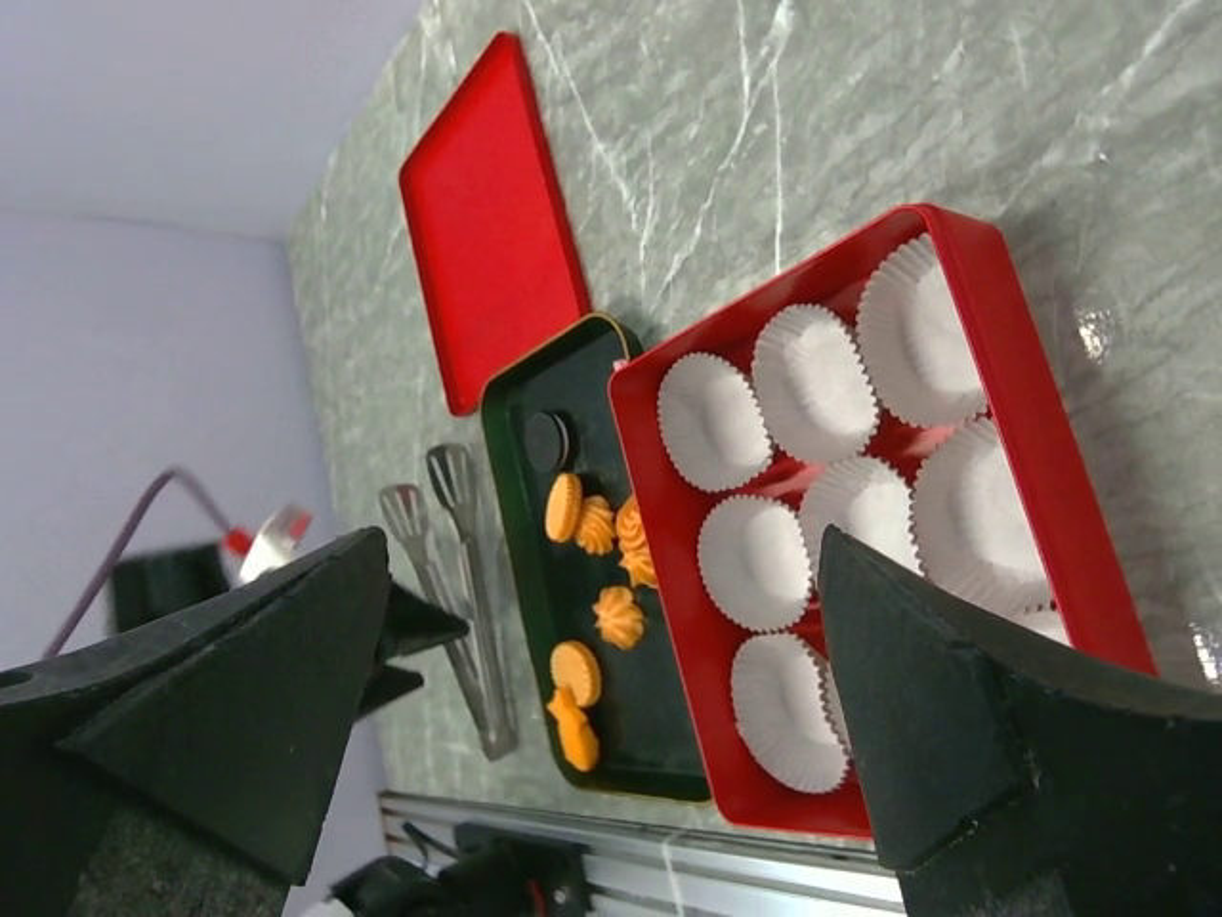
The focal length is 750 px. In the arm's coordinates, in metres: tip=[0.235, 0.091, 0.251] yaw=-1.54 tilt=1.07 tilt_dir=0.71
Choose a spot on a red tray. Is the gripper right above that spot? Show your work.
Red tray: at (1024, 402)
Going straight down, the gripper lands at: (1065, 449)
Offset right in the picture: about -0.003 m
Offset up in the picture: about 0.020 m
Picture right, in the arm's axes = (cos(yaw), sin(yaw)) = (cos(-1.54), sin(-1.54)) = (0.031, -1.000)
Picture up, in the arm's axes = (-sin(yaw), cos(yaw)) = (1.000, 0.031)
Move = offset right * picture right + offset up * picture up = -0.003 * (0.031, -1.000) + 0.020 * (1.000, 0.031) = (0.020, 0.004) m
Goal = tip + move = (0.235, 0.091) + (0.020, 0.004) = (0.255, 0.095) m
Distance to move = sqrt(0.020^2 + 0.004^2) = 0.02040 m
Lined up (within 0.02 m)? 0.02040 >= 0.02, so no
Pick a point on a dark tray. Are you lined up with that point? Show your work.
Dark tray: at (642, 721)
Going straight down, the gripper lands at: (1065, 449)
Offset right in the picture: about -0.249 m
Offset up in the picture: about -0.209 m
Picture right, in the arm's axes = (cos(yaw), sin(yaw)) = (cos(-1.54), sin(-1.54)) = (0.031, -1.000)
Picture up, in the arm's axes = (-sin(yaw), cos(yaw)) = (1.000, 0.031)
Move = offset right * picture right + offset up * picture up = -0.249 * (0.031, -1.000) + (-0.209) * (1.000, 0.031) = (-0.217, 0.243) m
Goal = tip + move = (0.235, 0.091) + (-0.217, 0.243) = (0.018, 0.334) m
Distance to move = sqrt((-0.217)^2 + 0.243^2) = 0.326 m
Lined up (within 0.02 m)? 0.326 >= 0.02, so no
